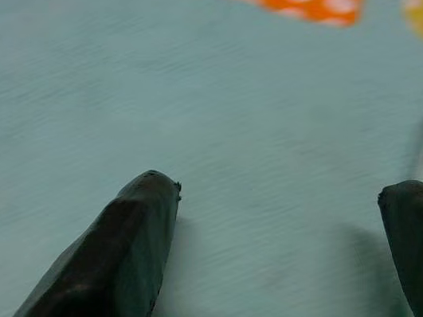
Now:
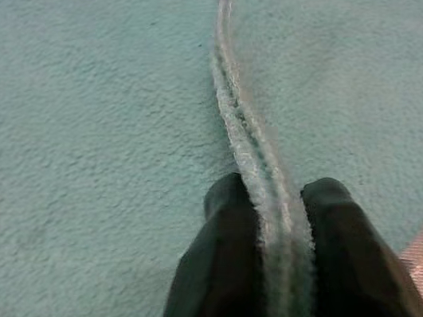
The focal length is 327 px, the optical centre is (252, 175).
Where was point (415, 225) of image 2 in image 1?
out of view
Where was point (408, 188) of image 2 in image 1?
out of view
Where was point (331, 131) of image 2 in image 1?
out of view
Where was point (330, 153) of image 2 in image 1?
out of view
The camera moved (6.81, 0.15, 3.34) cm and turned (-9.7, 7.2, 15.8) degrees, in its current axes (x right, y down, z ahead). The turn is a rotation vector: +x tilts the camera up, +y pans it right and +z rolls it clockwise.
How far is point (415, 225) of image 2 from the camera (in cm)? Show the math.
In image 1: out of view, so can't triangulate
Depth ≈ 10.4 cm
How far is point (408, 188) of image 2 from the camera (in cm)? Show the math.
In image 1: out of view, so can't triangulate
Depth ≈ 10.8 cm
